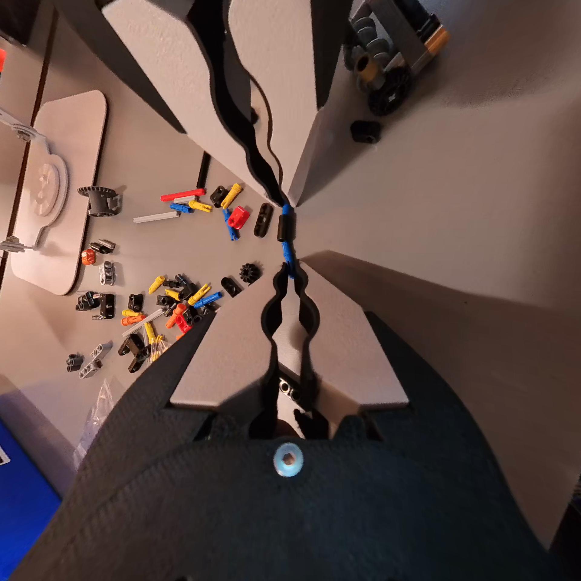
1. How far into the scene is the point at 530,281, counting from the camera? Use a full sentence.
The range from the camera to the point at 530,281 is 106 millimeters.
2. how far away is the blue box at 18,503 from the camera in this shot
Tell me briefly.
The blue box at 18,503 sits 232 millimeters from the camera.
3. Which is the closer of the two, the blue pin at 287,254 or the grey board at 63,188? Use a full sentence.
Looking at the blue pin at 287,254 and the grey board at 63,188, what sits nearer the lens is the blue pin.
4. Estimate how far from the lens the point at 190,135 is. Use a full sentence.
Measured from the camera, the point at 190,135 is 108 millimeters away.
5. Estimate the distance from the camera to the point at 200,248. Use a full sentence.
By my estimate, the point at 200,248 is 190 millimeters from the camera.
